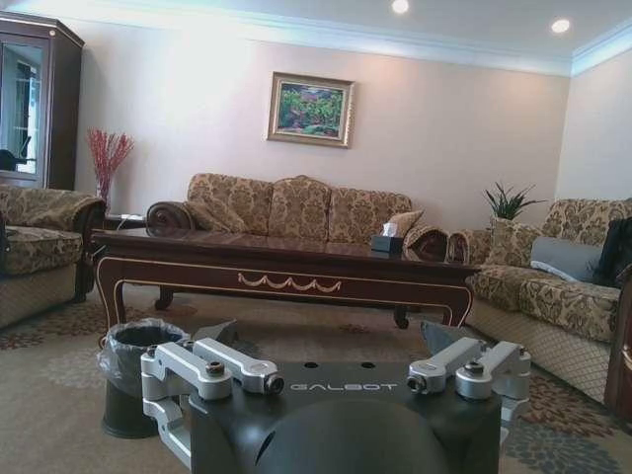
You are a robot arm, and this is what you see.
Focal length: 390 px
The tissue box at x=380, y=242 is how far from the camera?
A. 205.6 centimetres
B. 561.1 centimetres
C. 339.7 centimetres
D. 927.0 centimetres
A. 205.6 centimetres
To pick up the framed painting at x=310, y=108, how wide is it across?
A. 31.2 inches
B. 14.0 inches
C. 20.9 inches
A. 31.2 inches
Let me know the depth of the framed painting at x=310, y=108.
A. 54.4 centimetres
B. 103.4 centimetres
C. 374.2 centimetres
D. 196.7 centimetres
C. 374.2 centimetres
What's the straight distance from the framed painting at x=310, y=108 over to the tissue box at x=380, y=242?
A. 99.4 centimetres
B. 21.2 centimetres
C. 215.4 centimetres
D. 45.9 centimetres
C. 215.4 centimetres
